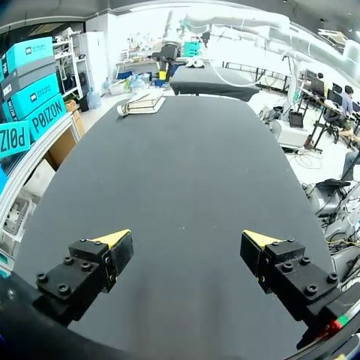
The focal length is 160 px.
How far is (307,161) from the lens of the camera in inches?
62.32

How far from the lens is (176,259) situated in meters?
0.235

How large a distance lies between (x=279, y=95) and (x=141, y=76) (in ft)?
12.813

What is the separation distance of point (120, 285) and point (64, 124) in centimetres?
100.5

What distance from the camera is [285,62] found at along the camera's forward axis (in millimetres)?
2925

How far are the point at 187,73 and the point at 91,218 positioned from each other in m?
1.597

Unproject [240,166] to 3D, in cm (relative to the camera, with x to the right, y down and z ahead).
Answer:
(15.5, -3.3, 38.2)

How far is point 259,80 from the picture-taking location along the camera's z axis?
3.552 metres

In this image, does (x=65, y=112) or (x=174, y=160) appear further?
(x=65, y=112)

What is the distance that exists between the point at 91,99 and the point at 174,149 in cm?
353.4

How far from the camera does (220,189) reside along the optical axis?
334 mm

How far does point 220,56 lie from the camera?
3312 millimetres

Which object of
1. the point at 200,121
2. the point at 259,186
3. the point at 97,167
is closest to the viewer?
the point at 259,186

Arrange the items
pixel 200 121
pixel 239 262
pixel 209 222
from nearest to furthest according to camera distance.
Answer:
pixel 239 262 < pixel 209 222 < pixel 200 121

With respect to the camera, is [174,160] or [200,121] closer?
[174,160]

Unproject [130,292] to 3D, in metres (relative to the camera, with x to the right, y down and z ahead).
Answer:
(-0.079, 0.175, 0.194)

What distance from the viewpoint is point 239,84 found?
1028 mm

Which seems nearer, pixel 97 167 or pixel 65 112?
pixel 97 167

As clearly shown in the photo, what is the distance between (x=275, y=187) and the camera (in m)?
0.332

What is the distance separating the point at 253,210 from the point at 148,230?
0.210 metres

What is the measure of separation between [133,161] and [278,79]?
527.8 cm

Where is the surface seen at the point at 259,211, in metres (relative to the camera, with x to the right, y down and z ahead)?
(0.162, 0.065, 0.290)

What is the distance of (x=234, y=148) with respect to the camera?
0.435 meters
